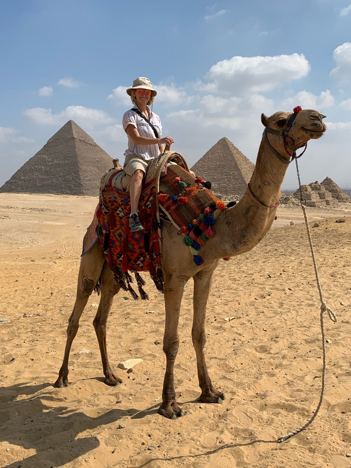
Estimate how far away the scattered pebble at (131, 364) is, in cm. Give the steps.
Endpoints: (118, 367), (142, 359)
Actual size ~ 29.6 cm
Size in the image = sqrt((142 - 118)**2 + (367 - 359)**2) = 25 px
Focal length ~ 380 px
Distance = focal length * actual size / size in the image = 380 * 29.6 / 25 = 449.9 cm
